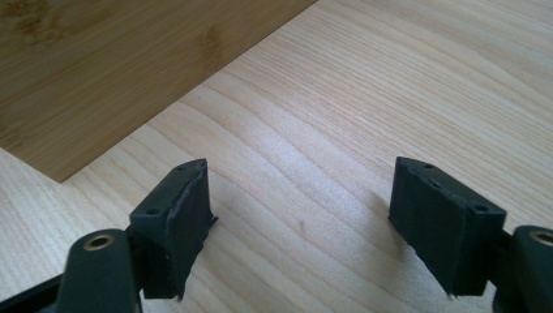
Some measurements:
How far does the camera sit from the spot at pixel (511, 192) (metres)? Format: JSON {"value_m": 0.109}
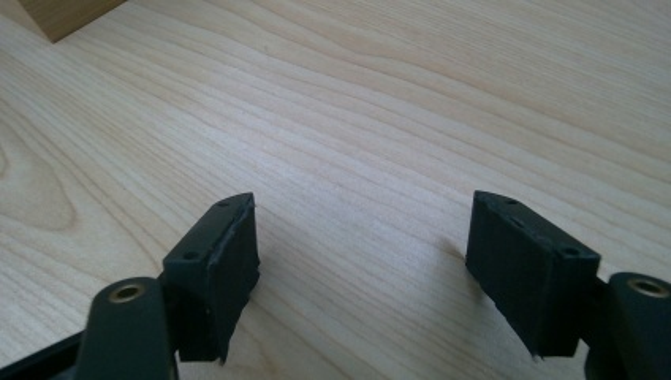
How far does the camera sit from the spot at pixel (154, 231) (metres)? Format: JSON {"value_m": 0.111}
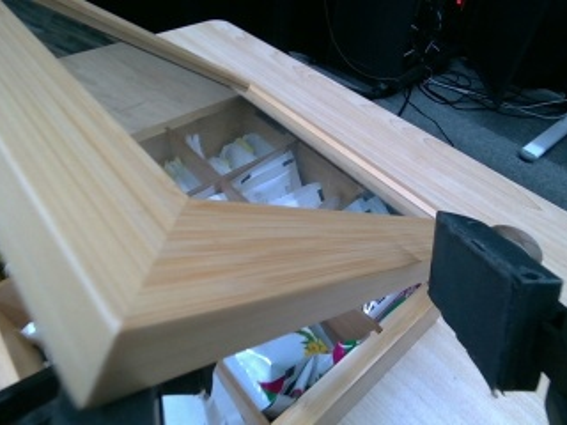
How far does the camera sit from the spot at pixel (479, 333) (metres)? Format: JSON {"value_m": 0.076}
